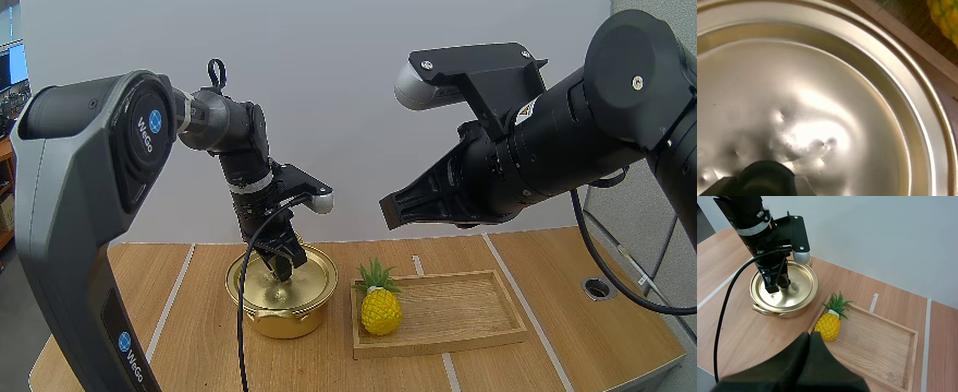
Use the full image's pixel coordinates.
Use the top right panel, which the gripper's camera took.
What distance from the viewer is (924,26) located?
199mm

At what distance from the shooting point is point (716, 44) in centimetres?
12.8

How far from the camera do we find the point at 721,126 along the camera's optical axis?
0.132 m

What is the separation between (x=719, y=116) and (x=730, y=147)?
16 mm

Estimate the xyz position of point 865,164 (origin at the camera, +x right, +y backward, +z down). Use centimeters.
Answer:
(1.8, -14.1, 3.2)

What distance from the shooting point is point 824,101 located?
5.41 inches

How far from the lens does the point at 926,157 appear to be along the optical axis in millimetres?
133

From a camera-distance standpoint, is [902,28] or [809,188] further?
[902,28]

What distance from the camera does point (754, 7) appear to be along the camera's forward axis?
12.2cm

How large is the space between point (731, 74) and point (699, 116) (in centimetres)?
2.6

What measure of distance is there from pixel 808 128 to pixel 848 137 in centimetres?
1.9

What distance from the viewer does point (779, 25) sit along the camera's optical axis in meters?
0.126

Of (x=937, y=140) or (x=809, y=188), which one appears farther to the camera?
(x=937, y=140)

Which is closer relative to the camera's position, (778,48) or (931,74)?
(778,48)

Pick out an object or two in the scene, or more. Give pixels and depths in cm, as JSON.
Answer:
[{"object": "pot lid", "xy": [849, 79], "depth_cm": 13.7}]

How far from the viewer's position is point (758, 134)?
0.134 meters

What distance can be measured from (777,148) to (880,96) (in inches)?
2.11

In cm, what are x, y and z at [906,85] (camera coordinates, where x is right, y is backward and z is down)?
(3.3, -13.1, -0.5)
